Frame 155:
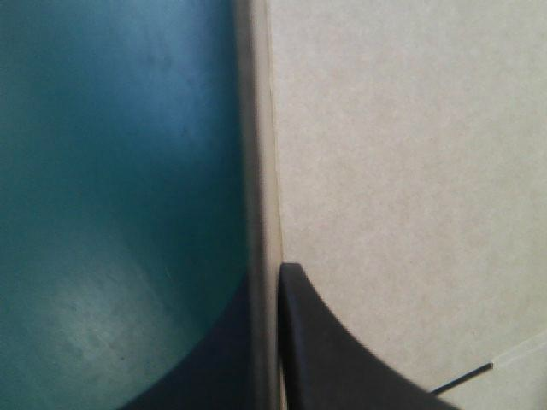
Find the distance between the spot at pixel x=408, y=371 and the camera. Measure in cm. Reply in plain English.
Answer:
The depth is 21.1 cm.
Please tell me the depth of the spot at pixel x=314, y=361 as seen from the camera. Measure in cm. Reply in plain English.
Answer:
That's 7.1 cm.
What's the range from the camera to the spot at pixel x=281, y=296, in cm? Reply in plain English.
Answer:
About 10.0 cm from the camera.
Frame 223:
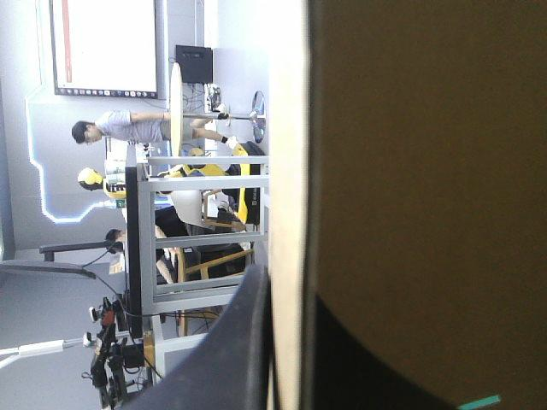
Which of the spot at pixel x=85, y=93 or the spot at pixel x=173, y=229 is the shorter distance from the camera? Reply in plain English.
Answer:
That would be the spot at pixel x=173, y=229.
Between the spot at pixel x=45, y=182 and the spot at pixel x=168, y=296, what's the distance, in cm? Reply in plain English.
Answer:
That's roughly 465.9 cm.
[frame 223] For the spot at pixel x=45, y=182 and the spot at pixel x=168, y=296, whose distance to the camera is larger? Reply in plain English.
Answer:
The farther one is the spot at pixel x=45, y=182.
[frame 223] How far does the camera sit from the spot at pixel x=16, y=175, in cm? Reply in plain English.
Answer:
About 586.3 cm.
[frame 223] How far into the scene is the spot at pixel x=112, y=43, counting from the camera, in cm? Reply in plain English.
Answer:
The depth is 634.7 cm.
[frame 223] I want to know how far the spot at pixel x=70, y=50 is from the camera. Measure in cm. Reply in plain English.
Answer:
Somewhere near 615.4 cm.
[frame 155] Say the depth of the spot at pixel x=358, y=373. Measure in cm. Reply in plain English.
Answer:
About 6.7 cm.
